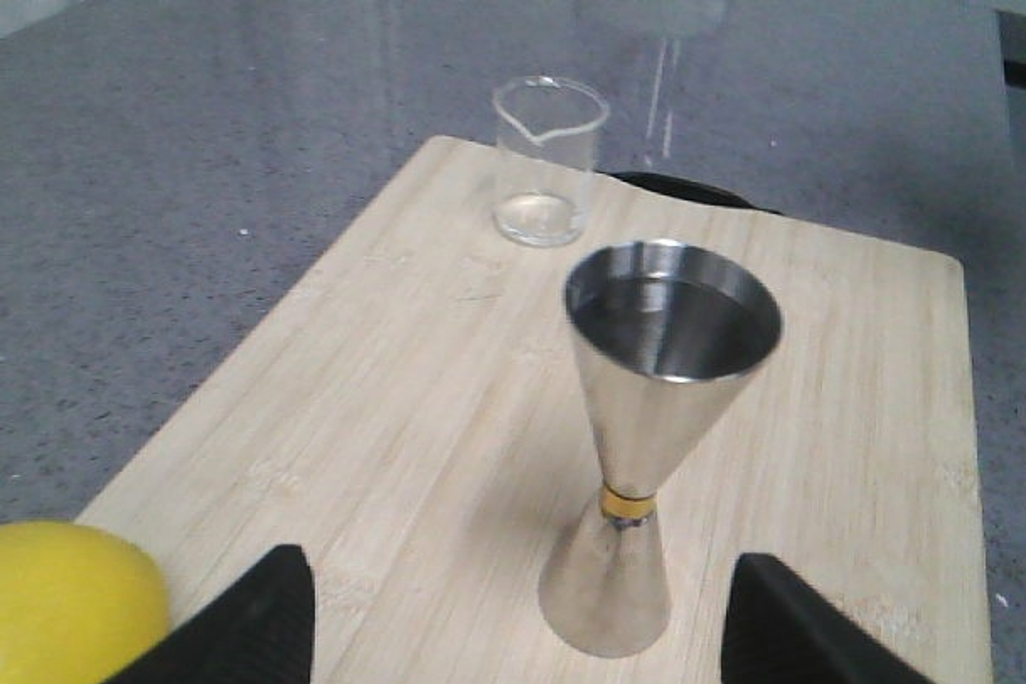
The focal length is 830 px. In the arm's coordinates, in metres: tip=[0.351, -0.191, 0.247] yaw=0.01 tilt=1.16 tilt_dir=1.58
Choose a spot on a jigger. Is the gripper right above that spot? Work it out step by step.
Jigger: pixel (654, 440)
Where the gripper would land: below the image
Offset right in the image ~ 0.031 m
Offset up in the image ~ 0.061 m
Image right, in the arm's axes = (cos(yaw), sin(yaw)) = (cos(0.01), sin(0.01)) = (1.000, 0.010)
Image up, in the arm's axes = (-sin(yaw), cos(yaw)) = (-0.010, 1.000)
Move = offset right * image right + offset up * image up = 0.031 * (1.000, 0.010) + 0.061 * (-0.010, 1.000) = (0.030, 0.061) m
Goal = tip + move = (0.351, -0.191) + (0.030, 0.061) = (0.381, -0.130) m
Distance to move = sqrt(0.030**2 + 0.061**2) = 0.068 m
Lined up (within 0.02 m)? 0.068 >= 0.02, so no
